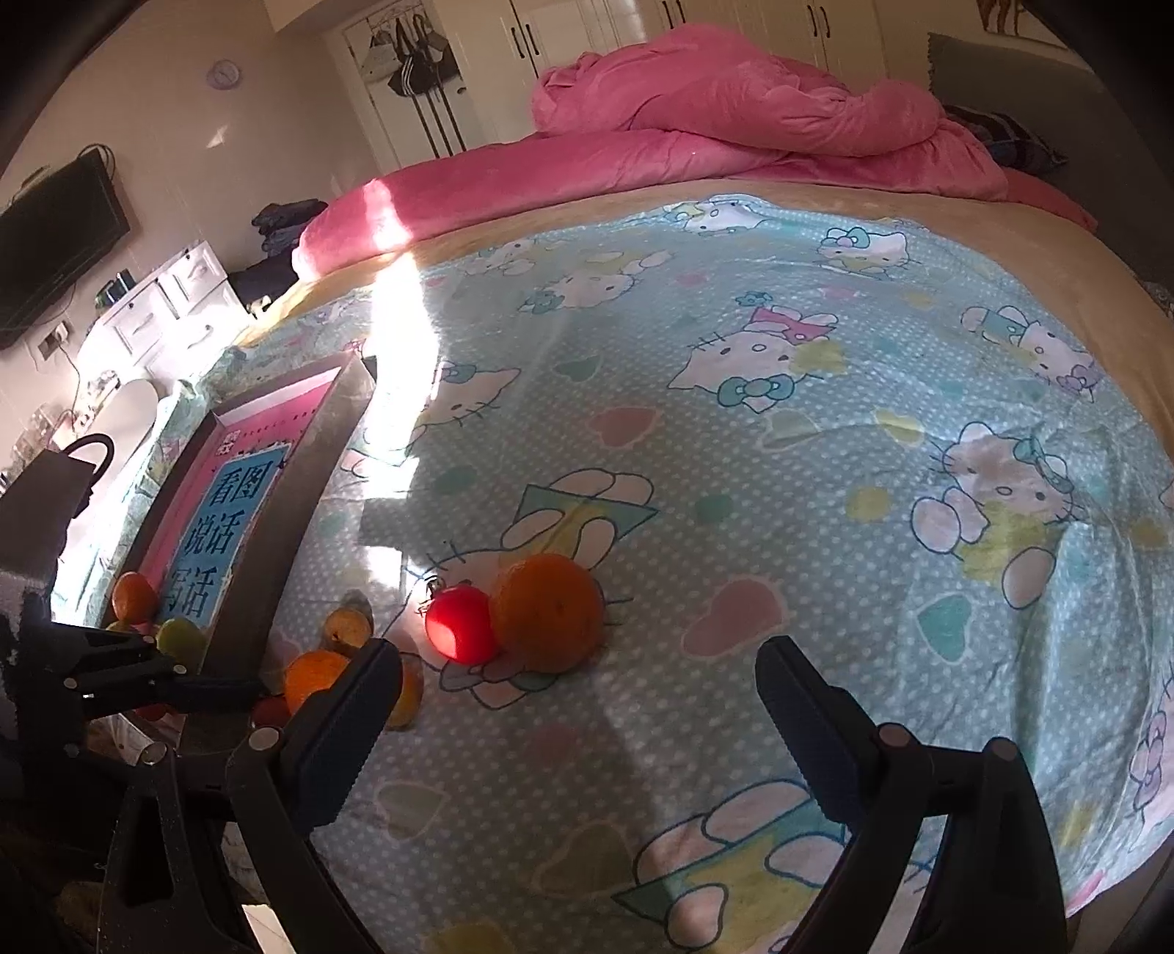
Of the orange at (544,604) and the patterned sheet at (833,432), which has the smaller depth?

Of the orange at (544,604) and the patterned sheet at (833,432), the one in front from the camera's view is the orange.

In the real world, how wide is the orange at (544,604), in millimetres?

The span of the orange at (544,604) from edge to edge is 40 mm.

Distance, the red fruit at (458,627) to the orange at (544,604), in millimetres?

The Euclidean distance from the red fruit at (458,627) to the orange at (544,604) measures 38 mm.

